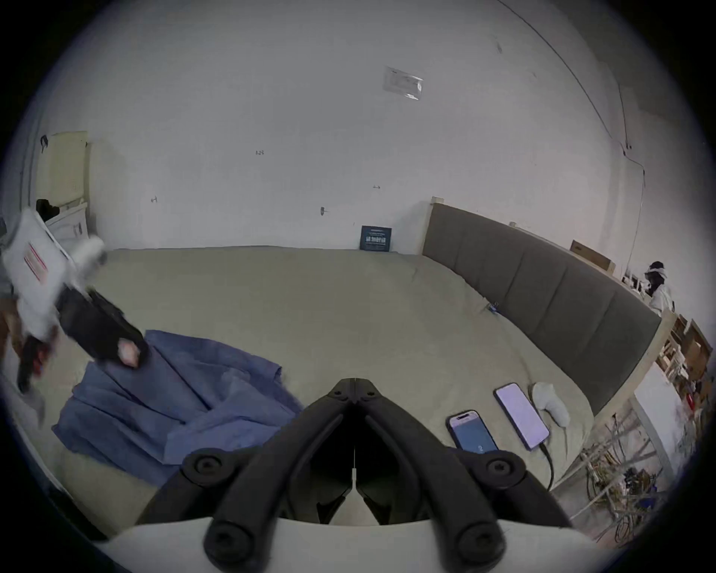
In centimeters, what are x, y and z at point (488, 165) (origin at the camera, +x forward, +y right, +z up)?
(107.7, 86.3, 80.0)

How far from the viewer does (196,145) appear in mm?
691

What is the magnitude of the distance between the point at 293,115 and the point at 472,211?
3.934 ft

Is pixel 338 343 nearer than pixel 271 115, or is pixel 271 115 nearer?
pixel 338 343

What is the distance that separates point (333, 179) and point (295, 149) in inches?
9.77

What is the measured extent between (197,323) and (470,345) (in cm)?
68.4

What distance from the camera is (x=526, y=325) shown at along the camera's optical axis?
0.512m

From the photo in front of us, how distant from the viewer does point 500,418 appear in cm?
30.1

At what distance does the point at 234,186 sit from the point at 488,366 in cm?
122.4

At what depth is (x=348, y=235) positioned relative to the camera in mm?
1129

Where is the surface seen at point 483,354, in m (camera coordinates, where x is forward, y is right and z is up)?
(0.454, 0.315, -0.168)

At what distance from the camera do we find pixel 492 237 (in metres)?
0.672

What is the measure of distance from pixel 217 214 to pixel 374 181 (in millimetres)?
832

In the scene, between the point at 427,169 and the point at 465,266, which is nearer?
the point at 465,266

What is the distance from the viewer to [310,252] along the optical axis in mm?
994

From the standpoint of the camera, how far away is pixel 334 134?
0.857m

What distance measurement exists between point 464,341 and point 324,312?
37.5cm

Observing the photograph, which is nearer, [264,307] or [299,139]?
[264,307]

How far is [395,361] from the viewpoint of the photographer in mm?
429

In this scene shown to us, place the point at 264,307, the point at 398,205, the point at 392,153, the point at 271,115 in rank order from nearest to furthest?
1. the point at 264,307
2. the point at 271,115
3. the point at 392,153
4. the point at 398,205

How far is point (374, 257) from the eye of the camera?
102.4 centimetres

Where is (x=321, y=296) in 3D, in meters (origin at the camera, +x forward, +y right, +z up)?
(0.625, -0.108, -0.029)

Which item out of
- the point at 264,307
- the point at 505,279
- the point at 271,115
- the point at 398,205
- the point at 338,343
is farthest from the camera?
the point at 398,205
